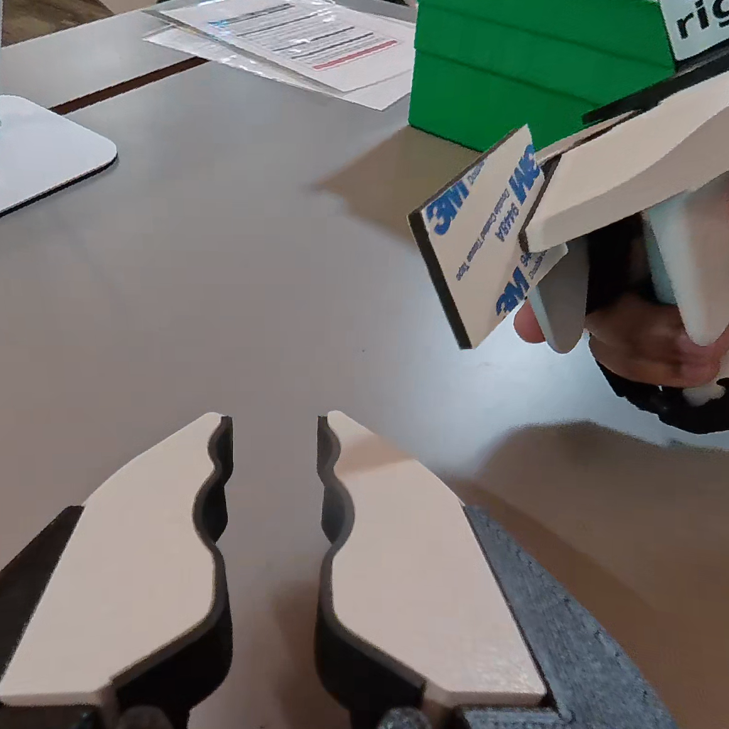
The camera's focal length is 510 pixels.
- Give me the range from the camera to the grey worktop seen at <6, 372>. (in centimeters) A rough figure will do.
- around 22 centimeters
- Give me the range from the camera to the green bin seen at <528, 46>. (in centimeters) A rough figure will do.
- around 38 centimeters
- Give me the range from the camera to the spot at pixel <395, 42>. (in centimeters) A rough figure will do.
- around 60 centimeters
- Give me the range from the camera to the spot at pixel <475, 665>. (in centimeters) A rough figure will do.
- around 6 centimeters
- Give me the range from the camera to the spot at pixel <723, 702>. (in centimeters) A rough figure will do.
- around 17 centimeters
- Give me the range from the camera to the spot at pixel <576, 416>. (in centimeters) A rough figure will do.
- around 25 centimeters
